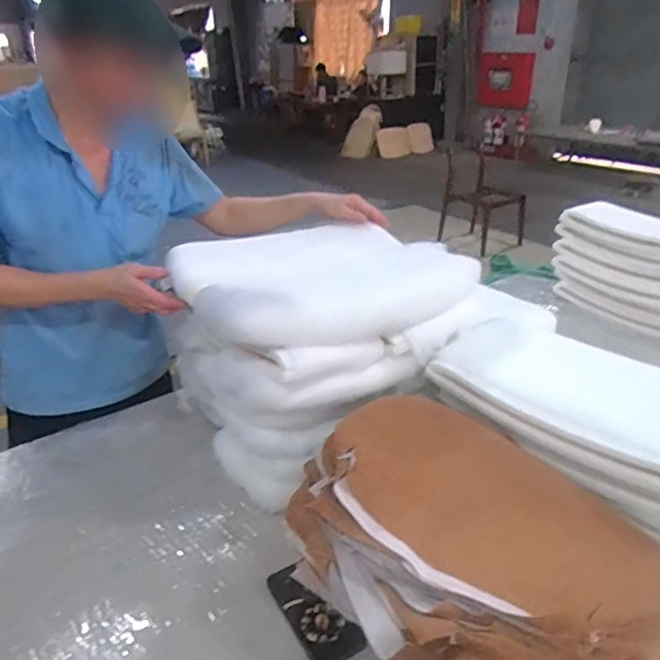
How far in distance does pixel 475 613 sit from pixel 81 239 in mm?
939

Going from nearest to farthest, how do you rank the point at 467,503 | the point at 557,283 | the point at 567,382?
the point at 467,503
the point at 567,382
the point at 557,283

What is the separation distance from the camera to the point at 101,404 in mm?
1259

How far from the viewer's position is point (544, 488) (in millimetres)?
741

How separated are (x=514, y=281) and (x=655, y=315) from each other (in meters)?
0.50

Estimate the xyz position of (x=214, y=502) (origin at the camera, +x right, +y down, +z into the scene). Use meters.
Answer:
(-0.205, 0.305, 0.985)

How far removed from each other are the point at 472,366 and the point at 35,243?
2.749 feet

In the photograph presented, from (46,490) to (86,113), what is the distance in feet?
2.30

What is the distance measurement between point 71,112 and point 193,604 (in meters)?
0.87

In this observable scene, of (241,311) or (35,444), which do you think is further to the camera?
(35,444)

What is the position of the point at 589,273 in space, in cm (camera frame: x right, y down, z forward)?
(77.1, -16.7, 165.1)

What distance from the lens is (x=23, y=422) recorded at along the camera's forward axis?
46.27 inches

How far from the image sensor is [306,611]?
79.2cm

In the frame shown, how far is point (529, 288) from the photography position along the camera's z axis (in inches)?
72.18

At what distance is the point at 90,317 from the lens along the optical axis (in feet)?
3.73

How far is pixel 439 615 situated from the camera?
0.60 metres

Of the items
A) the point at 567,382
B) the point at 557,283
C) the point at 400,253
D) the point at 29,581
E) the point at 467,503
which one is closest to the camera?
the point at 467,503

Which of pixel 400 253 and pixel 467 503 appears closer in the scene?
pixel 467 503

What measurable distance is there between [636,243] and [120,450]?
1402 mm

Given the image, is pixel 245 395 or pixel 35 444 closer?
pixel 245 395

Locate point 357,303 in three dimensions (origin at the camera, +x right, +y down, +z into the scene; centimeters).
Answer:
(4.5, -4.3, 91.8)

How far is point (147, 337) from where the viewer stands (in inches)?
47.84

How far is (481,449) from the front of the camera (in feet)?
2.58
